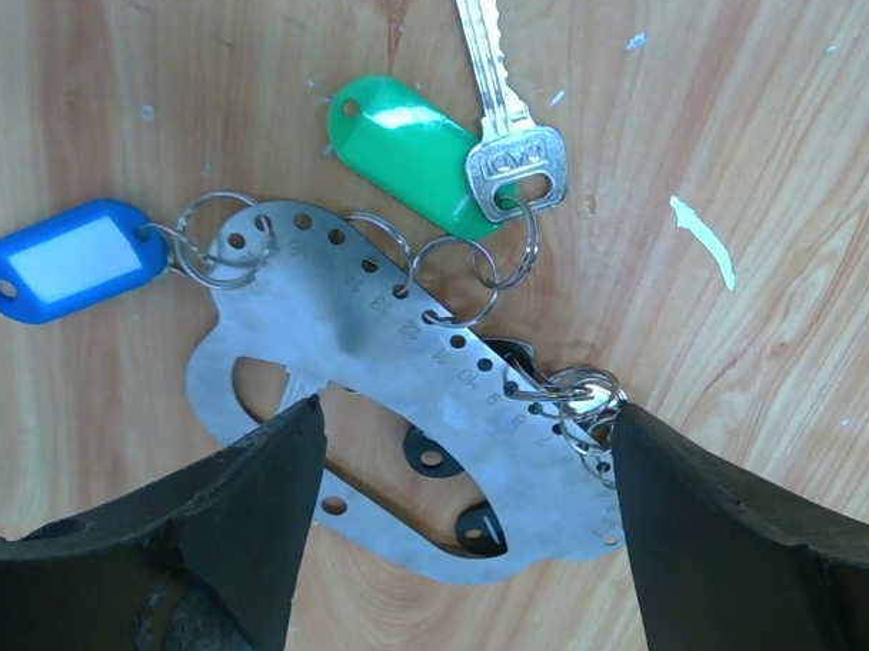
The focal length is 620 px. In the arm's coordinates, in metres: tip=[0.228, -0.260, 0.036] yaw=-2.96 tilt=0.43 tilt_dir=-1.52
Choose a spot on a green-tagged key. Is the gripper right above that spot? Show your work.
Green-tagged key: at (402, 144)
Going straight down, the gripper lands at: (464, 368)
Gap right in the picture: about -0.015 m
Gap up in the picture: about 0.059 m
Picture right, in the arm's axes = (cos(yaw), sin(yaw)) = (cos(-2.96), sin(-2.96)) = (-0.984, -0.181)
Picture up, in the arm's axes = (-sin(yaw), cos(yaw)) = (0.181, -0.984)
Move = gap right * picture right + gap up * picture up = -0.015 * (-0.984, -0.181) + 0.059 * (0.181, -0.984) = (0.025, -0.055) m
Goal = tip + move = (0.228, -0.260) + (0.025, -0.055) = (0.253, -0.315) m
Distance to move = sqrt(0.025^2 + (-0.055)^2) = 0.060 m
Lined up (within 0.02 m)? 0.060 >= 0.02, so no
